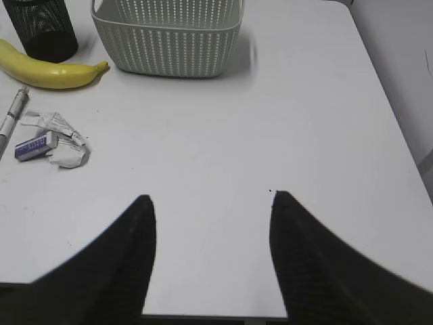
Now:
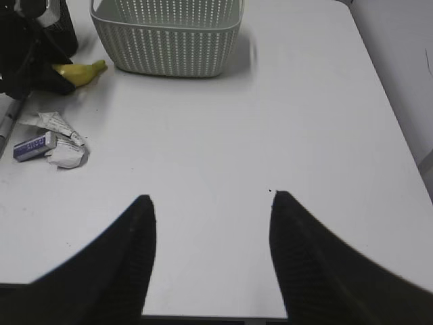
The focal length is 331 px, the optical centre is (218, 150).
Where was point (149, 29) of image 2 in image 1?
[150, 30]
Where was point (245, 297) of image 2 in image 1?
[245, 296]
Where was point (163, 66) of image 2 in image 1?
[163, 66]
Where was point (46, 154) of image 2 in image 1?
[47, 154]
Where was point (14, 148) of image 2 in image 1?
[15, 148]
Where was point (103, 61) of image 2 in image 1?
[106, 62]
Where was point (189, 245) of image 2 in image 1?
[189, 244]
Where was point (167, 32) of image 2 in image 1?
[167, 33]
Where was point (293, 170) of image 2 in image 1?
[293, 170]
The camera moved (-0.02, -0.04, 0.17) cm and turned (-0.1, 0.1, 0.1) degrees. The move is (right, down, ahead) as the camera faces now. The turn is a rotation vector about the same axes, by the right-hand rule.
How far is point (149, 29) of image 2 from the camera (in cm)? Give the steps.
Same point in image 1: (150, 30)
Lens distortion: small
With the camera's turn undone = (150, 30) rotated by (0.1, -0.1, -0.1) degrees = (149, 29)
Shift in x = 149 - 149 = 0 px, too small to triangulate
Depth by eye ≈ 41.9 cm
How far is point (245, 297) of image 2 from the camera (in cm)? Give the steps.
Same point in image 1: (245, 296)
Lens distortion: small
With the camera's turn undone = (245, 296) rotated by (0.1, -0.1, -0.1) degrees = (245, 295)
Shift in y = 295 - 297 = -2 px, too small to triangulate
Depth by eye ≈ 31.0 cm
